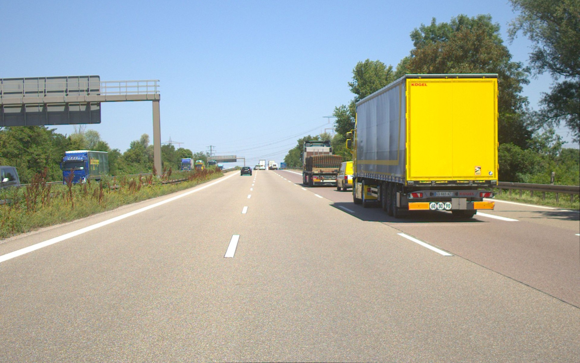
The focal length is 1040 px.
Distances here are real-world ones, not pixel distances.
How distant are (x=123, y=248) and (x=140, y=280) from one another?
600 cm

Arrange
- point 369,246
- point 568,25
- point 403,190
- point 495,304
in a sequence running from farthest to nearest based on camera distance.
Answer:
1. point 568,25
2. point 403,190
3. point 369,246
4. point 495,304

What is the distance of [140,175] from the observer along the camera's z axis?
5261cm

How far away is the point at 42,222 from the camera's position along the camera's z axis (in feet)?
89.7

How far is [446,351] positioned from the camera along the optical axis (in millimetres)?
8738

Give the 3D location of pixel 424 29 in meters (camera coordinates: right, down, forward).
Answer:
(10.48, -11.27, 79.53)

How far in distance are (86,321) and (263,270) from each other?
5383 mm

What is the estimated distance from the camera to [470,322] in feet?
33.8

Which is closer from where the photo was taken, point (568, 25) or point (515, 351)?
point (515, 351)

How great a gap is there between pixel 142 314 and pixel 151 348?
220cm

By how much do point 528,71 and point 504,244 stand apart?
60.8 metres

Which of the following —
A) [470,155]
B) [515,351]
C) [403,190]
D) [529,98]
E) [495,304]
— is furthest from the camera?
[529,98]

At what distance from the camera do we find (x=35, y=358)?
27.6 feet

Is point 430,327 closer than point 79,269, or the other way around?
point 430,327

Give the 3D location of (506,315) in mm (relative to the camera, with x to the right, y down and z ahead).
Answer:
(2278, 1421, 10818)

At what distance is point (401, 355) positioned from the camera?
850 centimetres

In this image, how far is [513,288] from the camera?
1312 cm

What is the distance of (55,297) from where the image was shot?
12517 millimetres

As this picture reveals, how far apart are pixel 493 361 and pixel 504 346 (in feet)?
2.32

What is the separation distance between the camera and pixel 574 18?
66226 millimetres

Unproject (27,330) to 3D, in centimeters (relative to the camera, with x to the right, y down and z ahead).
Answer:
(-249, 145, 987)

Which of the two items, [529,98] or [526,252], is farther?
[529,98]

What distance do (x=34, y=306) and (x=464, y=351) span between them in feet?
17.3
